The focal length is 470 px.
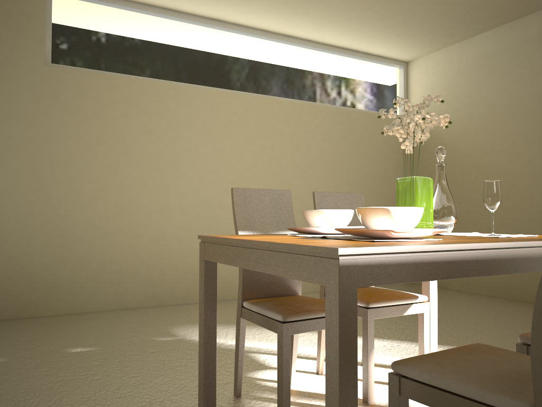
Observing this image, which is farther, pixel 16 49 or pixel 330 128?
pixel 330 128

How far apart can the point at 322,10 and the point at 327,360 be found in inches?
171

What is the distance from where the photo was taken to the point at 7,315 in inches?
156

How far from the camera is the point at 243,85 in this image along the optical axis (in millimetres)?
5219

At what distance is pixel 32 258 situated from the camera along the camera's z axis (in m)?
4.06

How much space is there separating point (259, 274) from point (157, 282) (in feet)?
8.38

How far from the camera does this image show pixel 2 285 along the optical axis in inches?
155

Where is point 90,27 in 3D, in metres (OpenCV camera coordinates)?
(-1.71, -1.67, 4.45)

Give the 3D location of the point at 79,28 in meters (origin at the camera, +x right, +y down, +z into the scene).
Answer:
(-1.80, -1.64, 4.40)

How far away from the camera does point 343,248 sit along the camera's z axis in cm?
117

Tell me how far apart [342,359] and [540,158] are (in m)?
4.51

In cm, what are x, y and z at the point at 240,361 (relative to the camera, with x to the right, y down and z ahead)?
(-15, 76, 226)

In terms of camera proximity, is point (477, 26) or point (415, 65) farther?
point (415, 65)

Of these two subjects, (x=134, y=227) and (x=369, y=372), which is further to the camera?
(x=134, y=227)

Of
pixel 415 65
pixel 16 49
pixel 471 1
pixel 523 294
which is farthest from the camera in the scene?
pixel 415 65

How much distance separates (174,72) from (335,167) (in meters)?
2.15

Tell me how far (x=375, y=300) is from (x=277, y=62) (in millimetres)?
3838

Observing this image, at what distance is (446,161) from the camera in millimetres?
5799

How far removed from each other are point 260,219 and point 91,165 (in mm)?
2546

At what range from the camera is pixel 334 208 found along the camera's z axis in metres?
2.71

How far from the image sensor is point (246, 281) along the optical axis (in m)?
2.25

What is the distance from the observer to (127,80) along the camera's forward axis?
4.49 m

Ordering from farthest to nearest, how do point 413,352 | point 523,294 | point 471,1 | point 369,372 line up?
point 523,294, point 471,1, point 413,352, point 369,372
